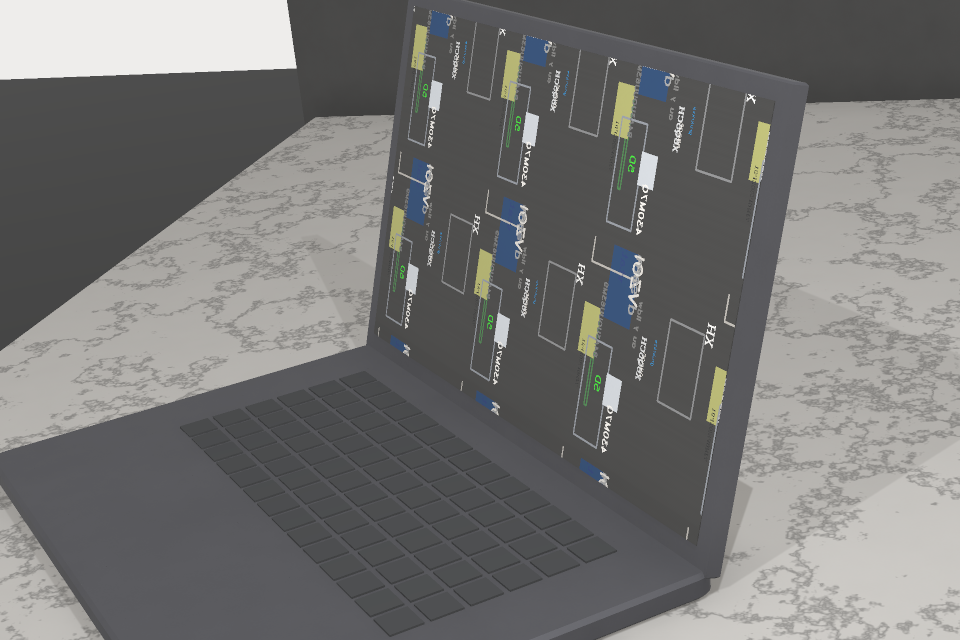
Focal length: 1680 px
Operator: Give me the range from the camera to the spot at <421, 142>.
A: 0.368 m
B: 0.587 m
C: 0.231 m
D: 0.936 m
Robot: D
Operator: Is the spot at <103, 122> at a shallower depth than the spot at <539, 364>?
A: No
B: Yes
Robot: A
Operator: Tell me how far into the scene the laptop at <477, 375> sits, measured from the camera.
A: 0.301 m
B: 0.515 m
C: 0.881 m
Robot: C
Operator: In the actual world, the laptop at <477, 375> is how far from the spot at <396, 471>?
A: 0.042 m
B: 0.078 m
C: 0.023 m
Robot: B
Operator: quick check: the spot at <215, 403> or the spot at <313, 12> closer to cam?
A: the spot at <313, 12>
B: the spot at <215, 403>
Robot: B
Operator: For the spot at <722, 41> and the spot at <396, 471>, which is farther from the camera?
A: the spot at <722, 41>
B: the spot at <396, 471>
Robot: A
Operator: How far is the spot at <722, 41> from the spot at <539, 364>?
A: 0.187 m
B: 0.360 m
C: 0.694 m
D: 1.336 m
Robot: C
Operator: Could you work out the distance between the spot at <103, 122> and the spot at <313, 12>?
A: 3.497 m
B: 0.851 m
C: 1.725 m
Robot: A
